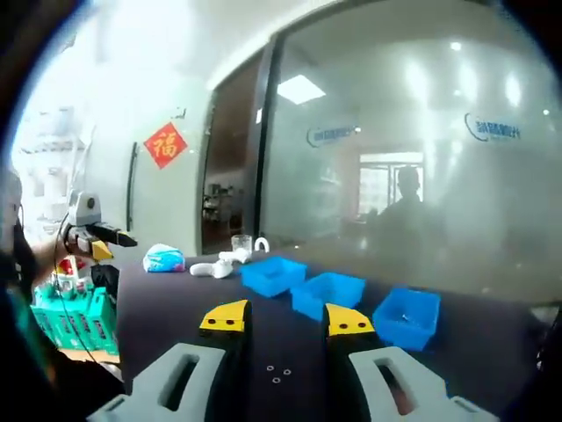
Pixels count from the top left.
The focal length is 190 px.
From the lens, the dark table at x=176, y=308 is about 0.305 m away.
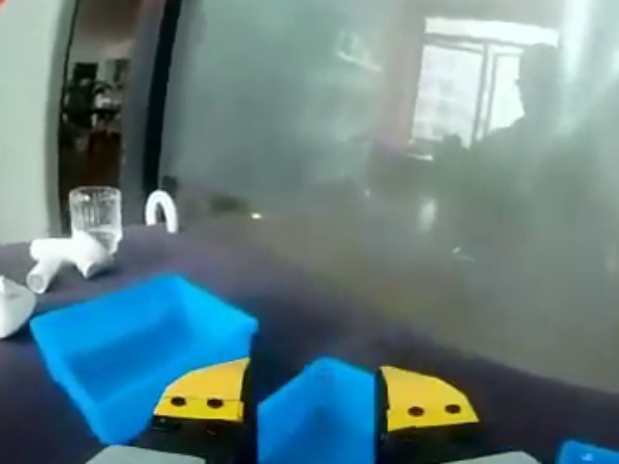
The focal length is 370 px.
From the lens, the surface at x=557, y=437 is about 0.235 m away.
